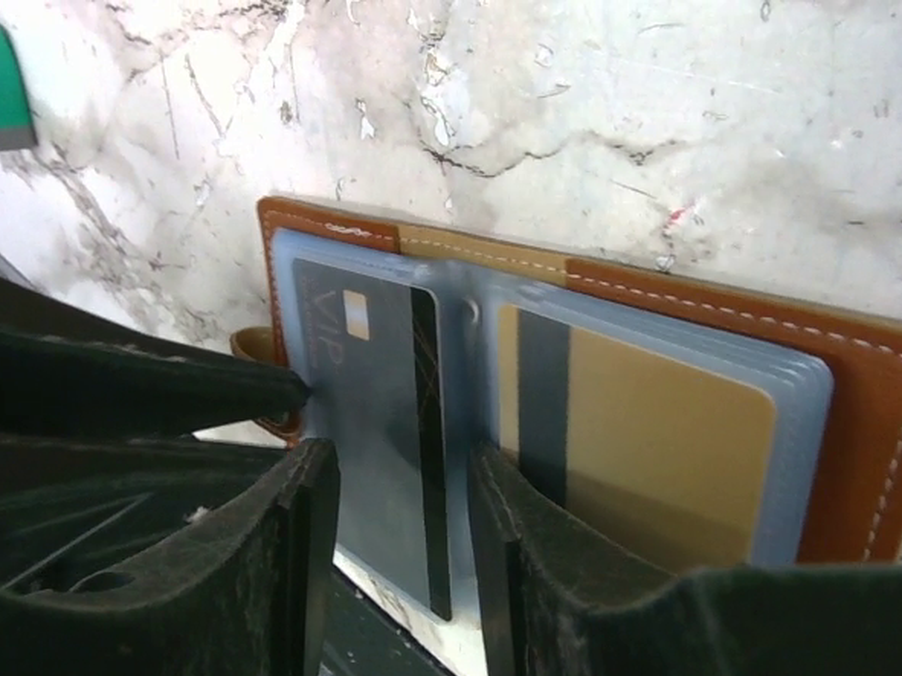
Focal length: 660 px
Operator: Am I closer to the leather at [890, 359] or to the dark grey credit card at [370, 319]?
Robot: The dark grey credit card
